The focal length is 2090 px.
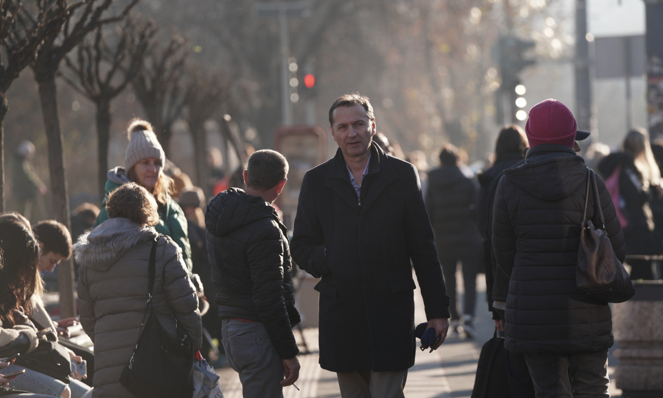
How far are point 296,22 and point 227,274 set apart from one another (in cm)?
5841

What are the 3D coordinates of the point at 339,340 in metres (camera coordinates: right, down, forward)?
(0.04, 0.67, 9.92)

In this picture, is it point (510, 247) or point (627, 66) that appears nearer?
point (510, 247)

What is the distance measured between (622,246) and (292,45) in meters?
57.4

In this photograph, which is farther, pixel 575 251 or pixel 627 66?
pixel 627 66

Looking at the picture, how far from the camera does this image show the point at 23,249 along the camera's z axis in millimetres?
11650

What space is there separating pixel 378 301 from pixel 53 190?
895 centimetres

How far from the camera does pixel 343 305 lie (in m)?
9.91

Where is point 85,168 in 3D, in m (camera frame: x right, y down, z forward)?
(-6.85, -0.84, 58.16)

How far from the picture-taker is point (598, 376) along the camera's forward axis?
9921 millimetres

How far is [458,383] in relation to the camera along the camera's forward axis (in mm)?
16812

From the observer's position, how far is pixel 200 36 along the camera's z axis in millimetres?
66626

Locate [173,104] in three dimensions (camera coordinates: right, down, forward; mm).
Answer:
(-2552, -1530, 33751)

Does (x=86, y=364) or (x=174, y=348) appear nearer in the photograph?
(x=174, y=348)

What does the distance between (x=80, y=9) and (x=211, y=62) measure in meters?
21.9

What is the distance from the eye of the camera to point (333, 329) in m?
9.95

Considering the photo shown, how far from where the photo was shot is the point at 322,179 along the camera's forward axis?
1025 centimetres

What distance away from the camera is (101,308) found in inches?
399

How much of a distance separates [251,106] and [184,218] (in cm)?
5288

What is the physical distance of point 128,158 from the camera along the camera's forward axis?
1301cm

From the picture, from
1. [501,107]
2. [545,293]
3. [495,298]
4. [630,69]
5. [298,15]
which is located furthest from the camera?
[298,15]

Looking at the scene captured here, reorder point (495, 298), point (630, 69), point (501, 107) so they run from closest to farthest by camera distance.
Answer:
point (495, 298) < point (630, 69) < point (501, 107)

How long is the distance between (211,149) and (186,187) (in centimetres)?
2520
